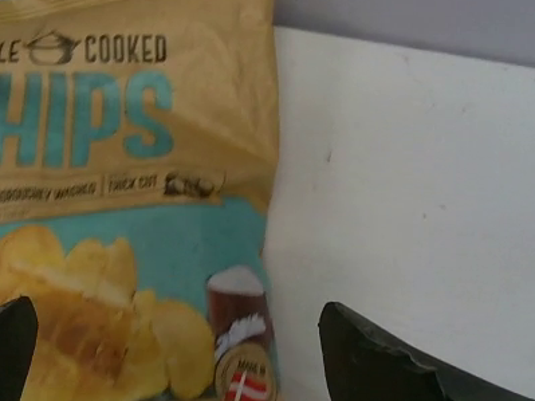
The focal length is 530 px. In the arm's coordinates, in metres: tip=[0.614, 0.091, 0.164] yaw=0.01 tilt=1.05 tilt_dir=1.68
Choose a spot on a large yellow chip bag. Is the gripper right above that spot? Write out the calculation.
Large yellow chip bag: at (98, 114)
Spot straight below the gripper: (206, 321)
Error right in the image ~ -0.051 m
Error up in the image ~ 0.092 m
Image right, in the arm's axes = (cos(yaw), sin(yaw)) = (cos(0.01), sin(0.01)) = (1.000, 0.010)
Image up, in the arm's axes = (-sin(yaw), cos(yaw)) = (-0.010, 1.000)
Move = error right * image right + error up * image up = -0.051 * (1.000, 0.010) + 0.092 * (-0.010, 1.000) = (-0.052, 0.091) m
Target = tip + move = (0.614, 0.091) + (-0.052, 0.091) = (0.562, 0.182) m
Distance to move = sqrt((-0.052)**2 + 0.091**2) = 0.105 m
Lined up (within 0.02 m)? 0.105 >= 0.02, so no
